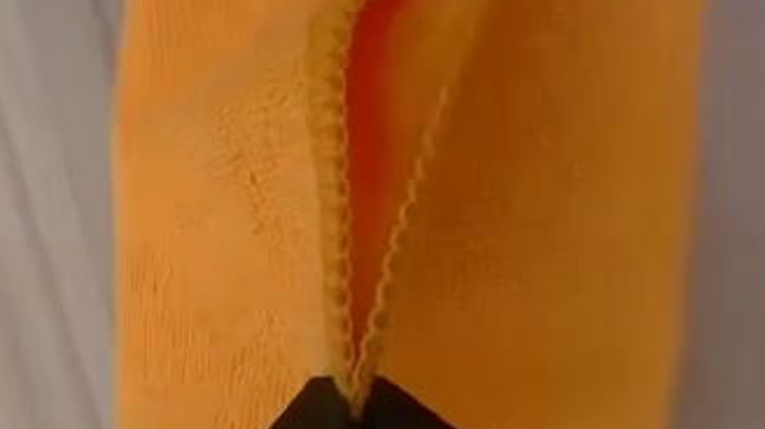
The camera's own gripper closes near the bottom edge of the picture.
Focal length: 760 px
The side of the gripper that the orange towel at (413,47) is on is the right.
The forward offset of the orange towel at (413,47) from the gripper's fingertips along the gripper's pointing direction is 47mm.
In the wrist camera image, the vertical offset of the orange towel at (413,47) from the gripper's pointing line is 50mm up.
